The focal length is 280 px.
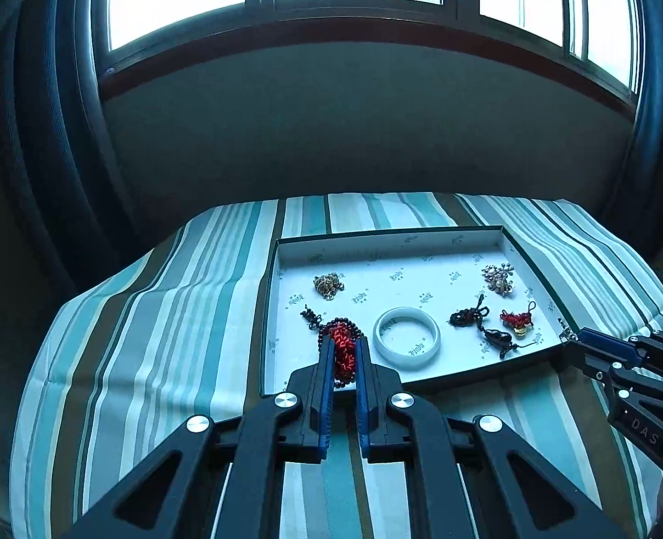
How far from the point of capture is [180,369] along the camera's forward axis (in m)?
0.258

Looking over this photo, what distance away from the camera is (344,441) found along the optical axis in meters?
0.203

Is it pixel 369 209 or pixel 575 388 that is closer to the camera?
pixel 575 388

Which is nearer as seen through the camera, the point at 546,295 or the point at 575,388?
the point at 575,388

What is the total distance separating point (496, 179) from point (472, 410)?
2.723 ft

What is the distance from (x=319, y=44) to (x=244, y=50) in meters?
0.182

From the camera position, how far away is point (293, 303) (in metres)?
0.321

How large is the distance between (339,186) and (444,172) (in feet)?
1.052

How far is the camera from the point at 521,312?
11.24 inches

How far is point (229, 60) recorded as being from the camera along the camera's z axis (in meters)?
0.520

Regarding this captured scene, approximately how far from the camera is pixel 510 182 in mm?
794

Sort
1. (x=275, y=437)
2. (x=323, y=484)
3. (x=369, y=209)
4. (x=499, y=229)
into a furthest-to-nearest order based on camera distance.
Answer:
(x=369, y=209) → (x=499, y=229) → (x=323, y=484) → (x=275, y=437)

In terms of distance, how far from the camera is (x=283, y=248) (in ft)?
1.200

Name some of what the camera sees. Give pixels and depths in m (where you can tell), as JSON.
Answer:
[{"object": "tabletop", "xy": [162, 328], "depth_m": 0.299}, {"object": "red knotted charm", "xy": [344, 354]}]

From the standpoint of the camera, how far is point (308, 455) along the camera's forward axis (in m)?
0.063

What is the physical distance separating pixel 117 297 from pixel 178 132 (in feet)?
1.654

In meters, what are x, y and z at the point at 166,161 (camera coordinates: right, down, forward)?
(-0.474, -0.309, 0.669)

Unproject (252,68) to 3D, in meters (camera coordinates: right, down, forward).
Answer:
(-0.199, -0.491, 0.543)
